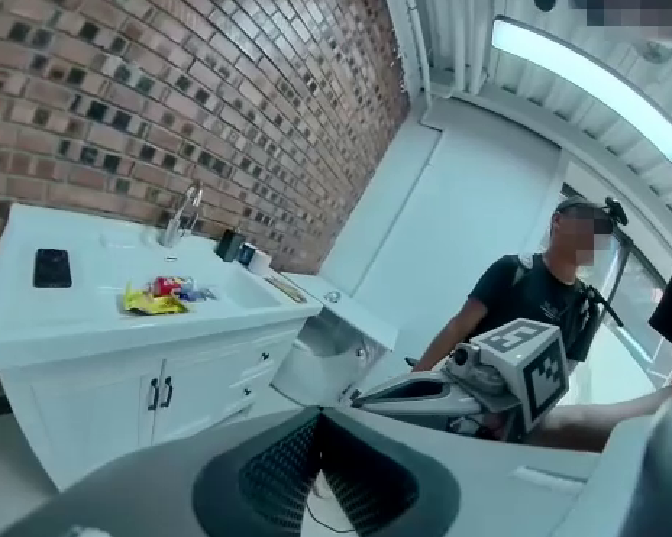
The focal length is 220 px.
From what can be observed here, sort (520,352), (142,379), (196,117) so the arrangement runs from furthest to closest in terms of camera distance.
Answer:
(196,117), (142,379), (520,352)

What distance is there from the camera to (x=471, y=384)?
16.1cm

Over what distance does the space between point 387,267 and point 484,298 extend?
1.016 m

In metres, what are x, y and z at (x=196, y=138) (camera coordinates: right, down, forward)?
(-0.457, -0.458, 0.620)

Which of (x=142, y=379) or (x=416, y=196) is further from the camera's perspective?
(x=416, y=196)

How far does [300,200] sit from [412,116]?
1.417 metres

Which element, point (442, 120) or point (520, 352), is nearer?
point (520, 352)

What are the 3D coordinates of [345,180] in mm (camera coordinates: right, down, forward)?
(70, -633, 1547)

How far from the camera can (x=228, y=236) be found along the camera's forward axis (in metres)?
0.865

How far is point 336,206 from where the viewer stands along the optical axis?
1640 millimetres

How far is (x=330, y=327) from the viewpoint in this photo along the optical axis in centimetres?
151.4

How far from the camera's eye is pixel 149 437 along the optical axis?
408 millimetres

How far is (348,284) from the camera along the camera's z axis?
1.811m

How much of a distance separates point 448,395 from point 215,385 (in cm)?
72.4

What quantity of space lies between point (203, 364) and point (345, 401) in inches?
43.22

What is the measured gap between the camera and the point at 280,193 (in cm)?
109.9

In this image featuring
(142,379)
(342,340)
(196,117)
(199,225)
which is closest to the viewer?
(142,379)

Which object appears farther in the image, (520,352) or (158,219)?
(158,219)

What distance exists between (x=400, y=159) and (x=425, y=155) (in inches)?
8.09

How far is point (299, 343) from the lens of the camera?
1.262 metres

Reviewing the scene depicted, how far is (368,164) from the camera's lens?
66.87 inches

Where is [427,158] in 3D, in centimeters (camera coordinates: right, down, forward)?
(75.5, -92.0, 169.9)

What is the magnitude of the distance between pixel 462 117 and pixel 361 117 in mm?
1035
